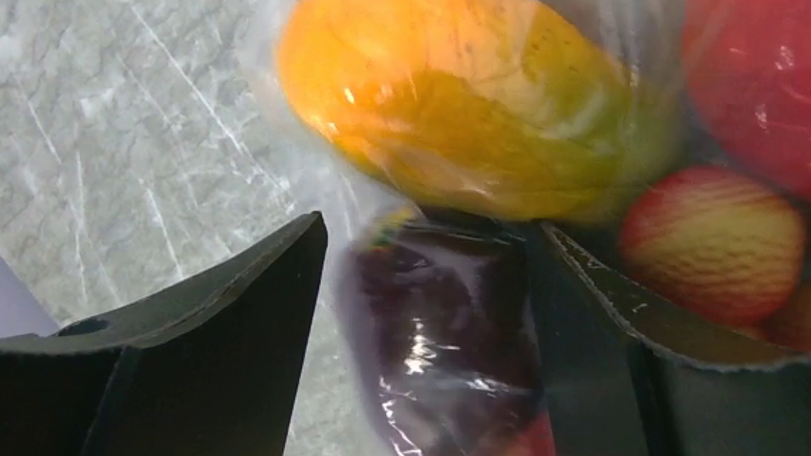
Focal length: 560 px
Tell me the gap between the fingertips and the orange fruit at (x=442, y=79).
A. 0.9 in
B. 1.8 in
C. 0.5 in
B. 1.8 in
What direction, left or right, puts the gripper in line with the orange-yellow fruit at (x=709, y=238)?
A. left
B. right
B. right
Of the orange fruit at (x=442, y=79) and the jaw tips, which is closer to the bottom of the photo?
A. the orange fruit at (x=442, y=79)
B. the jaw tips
B. the jaw tips
